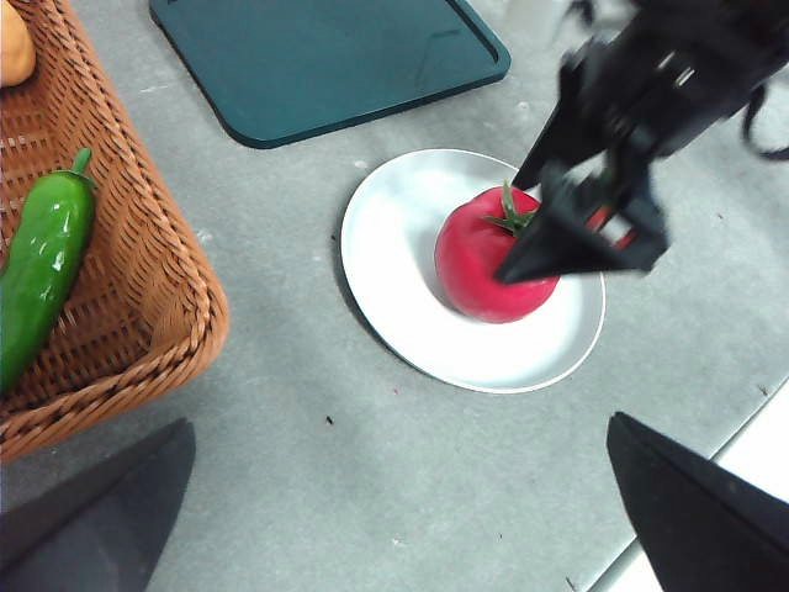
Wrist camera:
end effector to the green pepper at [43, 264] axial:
15.5 centimeters.
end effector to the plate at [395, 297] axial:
23.1 centimeters.
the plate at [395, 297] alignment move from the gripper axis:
Left by 0.7 centimeters, down by 5.5 centimeters.
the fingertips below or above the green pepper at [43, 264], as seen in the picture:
Below.
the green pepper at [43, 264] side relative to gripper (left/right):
Left.
